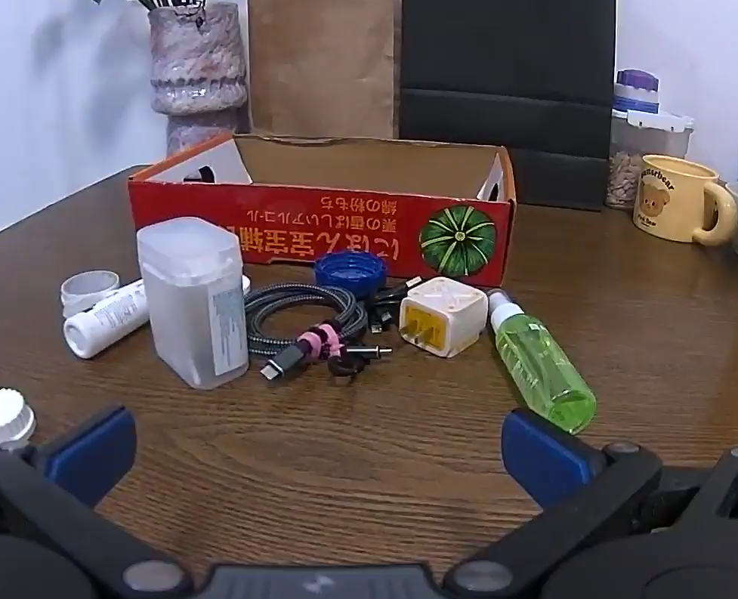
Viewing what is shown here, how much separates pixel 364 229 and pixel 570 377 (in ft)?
0.716

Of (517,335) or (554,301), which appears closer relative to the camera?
(517,335)

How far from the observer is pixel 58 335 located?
357 millimetres

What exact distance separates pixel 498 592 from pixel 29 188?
1136mm

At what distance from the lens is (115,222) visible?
0.582 metres

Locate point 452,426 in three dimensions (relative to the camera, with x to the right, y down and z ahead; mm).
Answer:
(45, 67, 291)

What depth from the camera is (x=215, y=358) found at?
1.001 feet

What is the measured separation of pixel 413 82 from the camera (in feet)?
2.065

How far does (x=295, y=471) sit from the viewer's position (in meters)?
0.257

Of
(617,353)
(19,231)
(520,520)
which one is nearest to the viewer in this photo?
(520,520)

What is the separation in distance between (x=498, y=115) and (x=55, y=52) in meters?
0.755

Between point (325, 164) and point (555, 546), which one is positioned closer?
point (555, 546)

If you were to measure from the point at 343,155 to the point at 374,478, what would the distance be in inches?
18.51

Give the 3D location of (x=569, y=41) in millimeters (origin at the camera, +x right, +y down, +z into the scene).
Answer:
(236, -292, 570)

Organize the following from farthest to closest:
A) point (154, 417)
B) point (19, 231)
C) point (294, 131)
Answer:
point (294, 131) → point (19, 231) → point (154, 417)

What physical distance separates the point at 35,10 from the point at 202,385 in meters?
0.882

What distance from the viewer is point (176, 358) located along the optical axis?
0.314 metres

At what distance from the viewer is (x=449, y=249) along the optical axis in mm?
434

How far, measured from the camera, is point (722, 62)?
0.629 metres

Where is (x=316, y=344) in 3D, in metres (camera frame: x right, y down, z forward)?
(-0.030, 0.026, 0.324)

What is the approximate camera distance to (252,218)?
454 mm

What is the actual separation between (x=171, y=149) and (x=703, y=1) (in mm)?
787

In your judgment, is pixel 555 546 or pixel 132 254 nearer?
pixel 555 546
